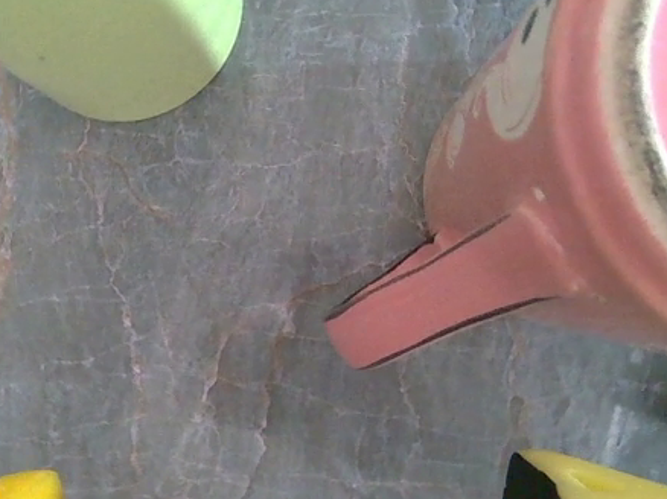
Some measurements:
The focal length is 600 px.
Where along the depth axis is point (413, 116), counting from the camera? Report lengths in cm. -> 20.1
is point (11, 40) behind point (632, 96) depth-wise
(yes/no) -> yes
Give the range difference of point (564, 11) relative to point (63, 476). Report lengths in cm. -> -10.4
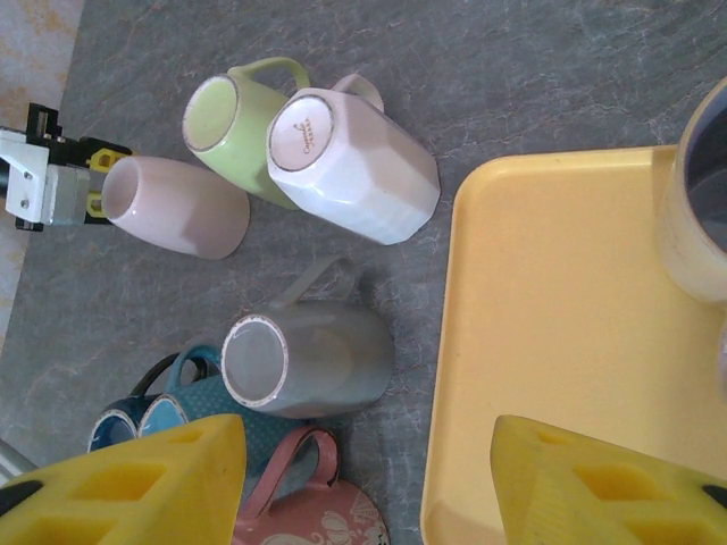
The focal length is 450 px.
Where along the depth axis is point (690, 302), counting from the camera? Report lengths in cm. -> 23.7
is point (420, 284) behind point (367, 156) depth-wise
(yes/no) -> yes
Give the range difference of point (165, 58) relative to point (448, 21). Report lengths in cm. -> 18.7
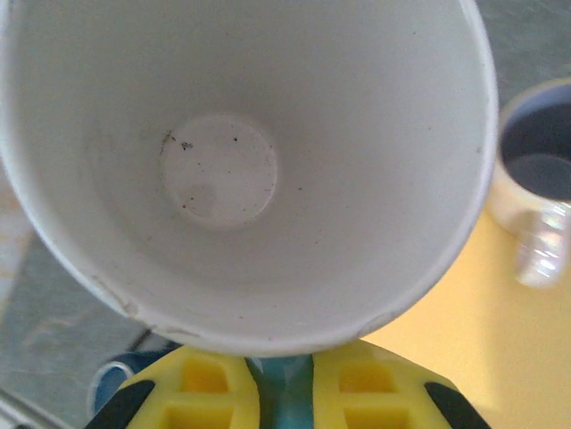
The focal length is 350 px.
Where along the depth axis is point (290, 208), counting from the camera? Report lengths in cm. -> 11.9
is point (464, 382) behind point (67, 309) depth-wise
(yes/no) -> no
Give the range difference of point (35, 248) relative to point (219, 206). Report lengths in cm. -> 51.9
